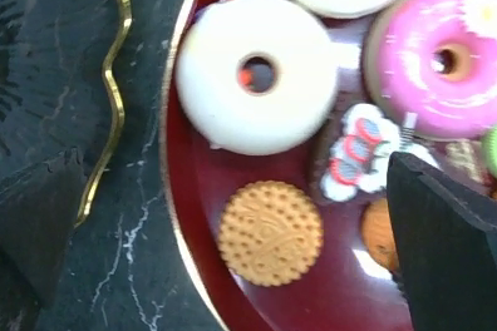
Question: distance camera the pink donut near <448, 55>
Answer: About 24.3 cm

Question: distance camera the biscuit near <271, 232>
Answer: About 24.9 cm

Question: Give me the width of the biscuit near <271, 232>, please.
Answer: About 4.8 cm

